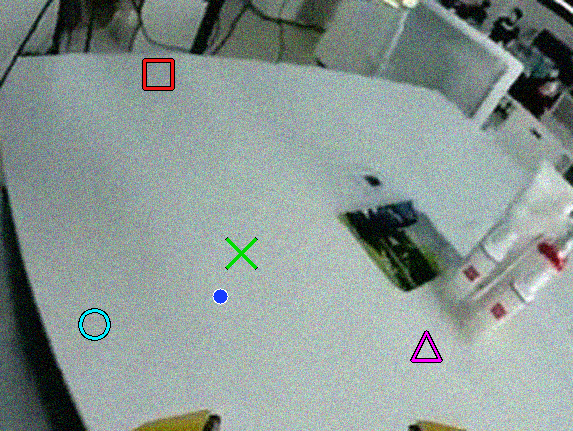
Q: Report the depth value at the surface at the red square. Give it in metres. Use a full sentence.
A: In this image, the depth of the surface at the red square is roughly 0.525 m.
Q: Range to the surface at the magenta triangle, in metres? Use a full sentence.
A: The surface at the magenta triangle is at a depth of 0.367 m.
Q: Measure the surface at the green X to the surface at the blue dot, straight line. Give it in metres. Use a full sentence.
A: The Euclidean distance from the surface at the green X to the surface at the blue dot measures 0.053 m.
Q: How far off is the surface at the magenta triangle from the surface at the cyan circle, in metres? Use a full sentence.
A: The segment joining the surface at the cyan circle and the surface at the magenta triangle has a length of 0.295 m.
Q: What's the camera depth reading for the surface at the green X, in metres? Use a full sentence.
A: The surface at the green X appears at a camera distance of 0.358 m.
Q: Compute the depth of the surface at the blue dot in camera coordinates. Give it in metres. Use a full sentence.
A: The depth of the surface at the blue dot is 0.316 m.
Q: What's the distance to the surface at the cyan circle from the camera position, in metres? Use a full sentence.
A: In this image, the depth of the surface at the cyan circle is roughly 0.251 m.
